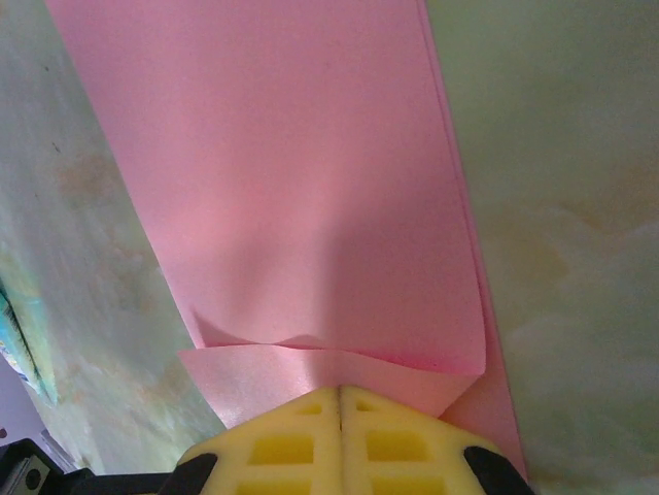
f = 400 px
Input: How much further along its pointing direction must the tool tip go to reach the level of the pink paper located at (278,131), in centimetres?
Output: 0.9 cm.
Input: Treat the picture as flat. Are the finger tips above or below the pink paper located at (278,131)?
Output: Below.
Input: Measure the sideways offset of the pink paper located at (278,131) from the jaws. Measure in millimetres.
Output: Left: 12 mm.
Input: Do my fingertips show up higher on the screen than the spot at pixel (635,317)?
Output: No.
